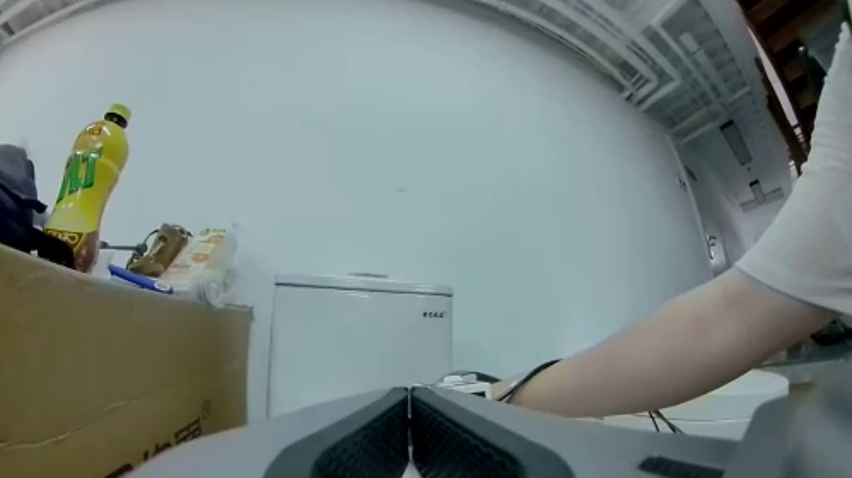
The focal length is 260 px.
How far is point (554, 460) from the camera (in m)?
0.053
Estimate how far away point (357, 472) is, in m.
0.071
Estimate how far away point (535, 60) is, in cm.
127.4
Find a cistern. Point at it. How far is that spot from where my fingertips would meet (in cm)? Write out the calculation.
Where the fingertips would meet: pixel (426, 386), depth ≈ 11.0 cm
Cistern: pixel (361, 338), depth ≈ 45.9 cm
Forward = object depth − fingertip depth = 45.9 − 11.0 = 34.9 cm
Right of the fingertips ≈ -9.5 cm
Down from the fingertips ≈ 7.8 cm
Total distance = √(forward² + right² + down²) = √(34.9² + (-9.5)² + 7.8²) = 37.0 cm
